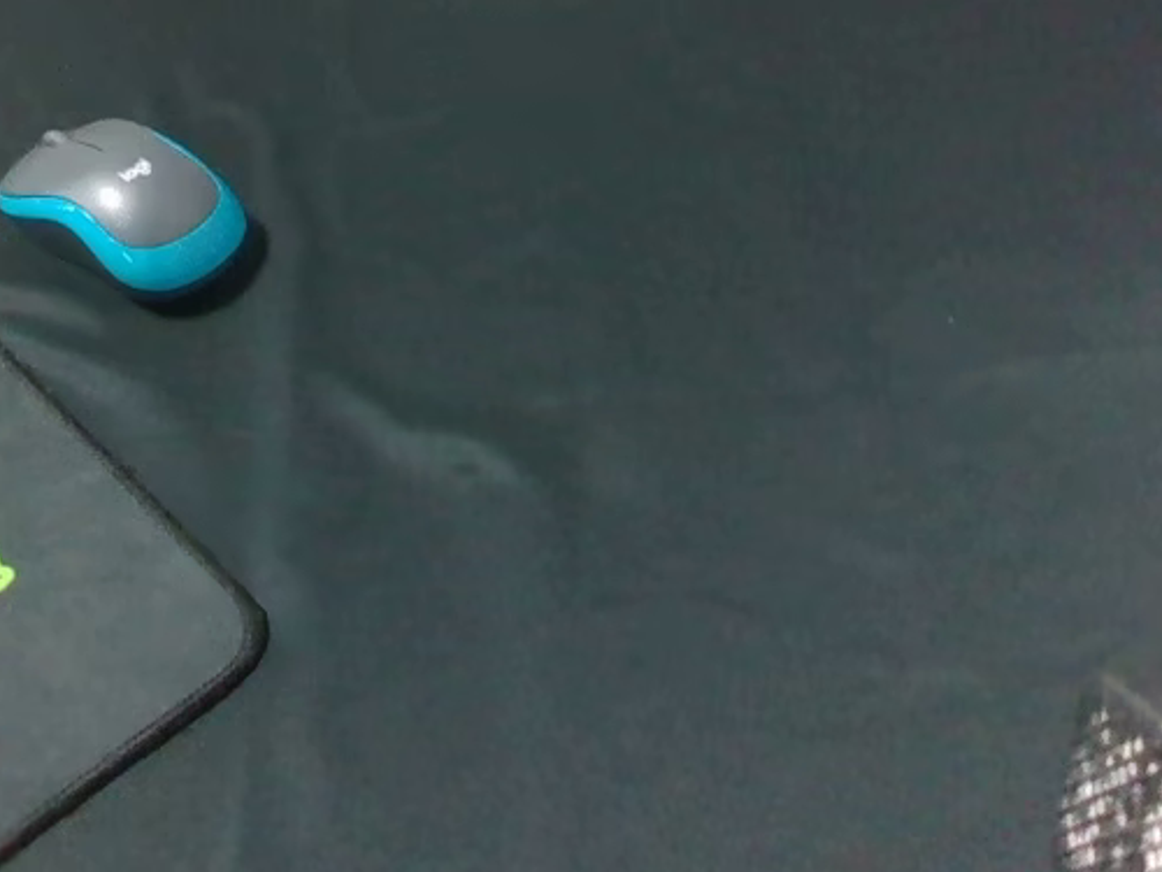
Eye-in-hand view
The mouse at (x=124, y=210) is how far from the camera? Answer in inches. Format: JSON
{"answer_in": 18.3}
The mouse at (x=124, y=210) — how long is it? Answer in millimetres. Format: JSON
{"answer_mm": 82}
